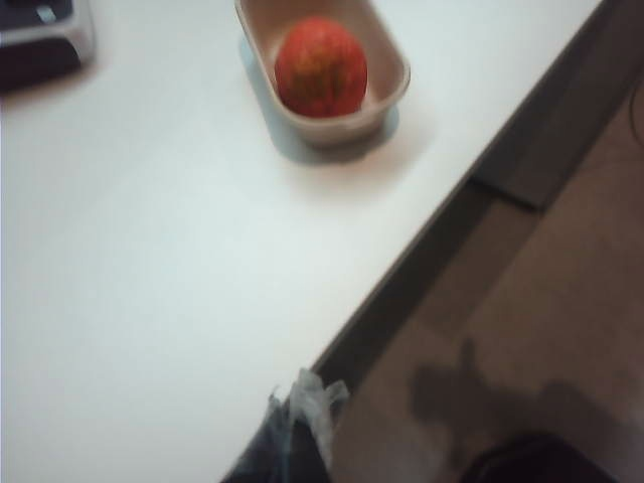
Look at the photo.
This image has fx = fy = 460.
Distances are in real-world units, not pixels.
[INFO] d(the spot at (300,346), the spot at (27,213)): 248 millimetres
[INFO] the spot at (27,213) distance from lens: 368 millimetres
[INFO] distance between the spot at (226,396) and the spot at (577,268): 1104 millimetres
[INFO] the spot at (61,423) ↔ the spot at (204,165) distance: 213 millimetres
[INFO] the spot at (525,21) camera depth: 450 millimetres
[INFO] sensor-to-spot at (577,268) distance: 1160 millimetres
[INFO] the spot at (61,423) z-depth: 295 millimetres
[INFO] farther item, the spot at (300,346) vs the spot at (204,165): the spot at (204,165)
